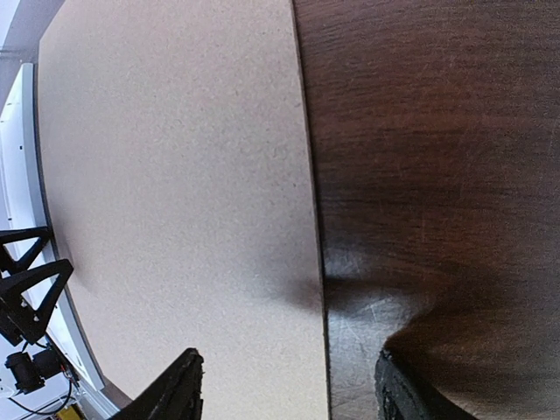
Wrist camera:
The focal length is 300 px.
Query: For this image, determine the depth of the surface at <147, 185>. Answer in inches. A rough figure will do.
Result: 5 in
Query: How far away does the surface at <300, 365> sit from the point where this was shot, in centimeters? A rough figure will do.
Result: 11 cm
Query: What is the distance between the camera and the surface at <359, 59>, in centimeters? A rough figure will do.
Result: 8 cm
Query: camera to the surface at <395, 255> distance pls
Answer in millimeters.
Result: 83 mm
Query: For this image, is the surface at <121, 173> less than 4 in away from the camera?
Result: no
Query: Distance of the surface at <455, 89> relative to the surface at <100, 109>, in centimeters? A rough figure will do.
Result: 18 cm
